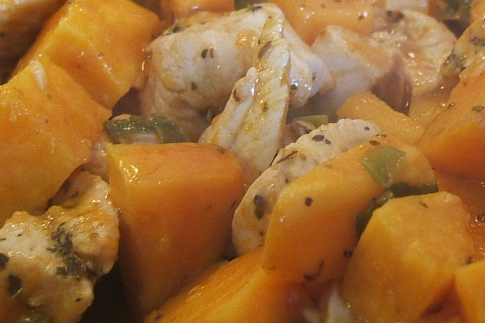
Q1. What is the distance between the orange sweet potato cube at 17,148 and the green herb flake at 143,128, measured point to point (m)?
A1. 0.02

